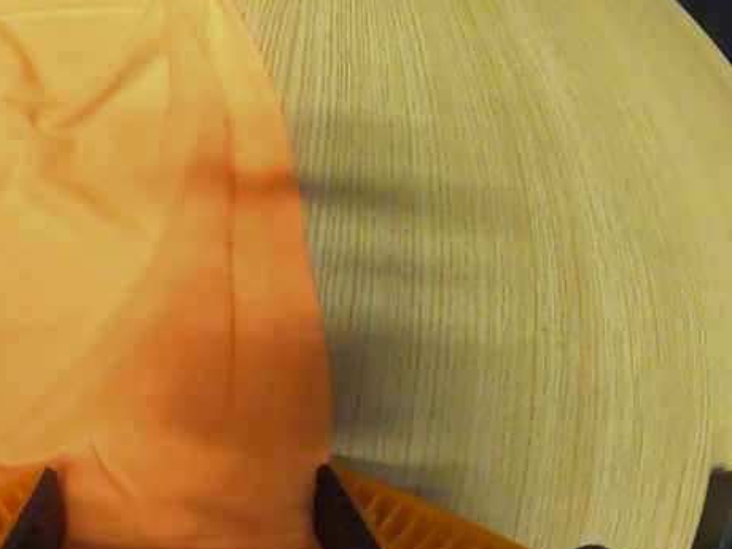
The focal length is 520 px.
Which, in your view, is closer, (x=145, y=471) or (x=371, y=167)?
(x=145, y=471)

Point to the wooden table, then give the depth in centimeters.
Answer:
(554,207), 21.2 centimeters

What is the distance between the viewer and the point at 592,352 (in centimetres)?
18.5

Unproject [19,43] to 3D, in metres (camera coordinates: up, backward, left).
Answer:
(0.131, -0.181, 0.154)

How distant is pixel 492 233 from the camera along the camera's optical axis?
195mm

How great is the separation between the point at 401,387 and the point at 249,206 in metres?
0.084

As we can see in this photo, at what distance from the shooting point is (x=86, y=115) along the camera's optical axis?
169mm

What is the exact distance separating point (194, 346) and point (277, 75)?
14.2 cm

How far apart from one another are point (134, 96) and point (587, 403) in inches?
8.69

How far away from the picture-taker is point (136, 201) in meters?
0.156

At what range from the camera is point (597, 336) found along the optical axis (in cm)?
18.8

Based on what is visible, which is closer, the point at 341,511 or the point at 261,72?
the point at 341,511

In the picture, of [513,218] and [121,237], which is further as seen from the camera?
[513,218]

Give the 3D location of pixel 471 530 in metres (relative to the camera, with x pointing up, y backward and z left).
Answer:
(-0.068, -0.109, -0.032)

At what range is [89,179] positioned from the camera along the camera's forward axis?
0.513 ft

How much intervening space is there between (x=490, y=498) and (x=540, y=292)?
8.5 cm

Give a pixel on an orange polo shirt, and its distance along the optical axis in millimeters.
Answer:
(45,223), 144 millimeters

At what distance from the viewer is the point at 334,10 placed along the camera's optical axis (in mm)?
247

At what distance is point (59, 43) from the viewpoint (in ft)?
0.612
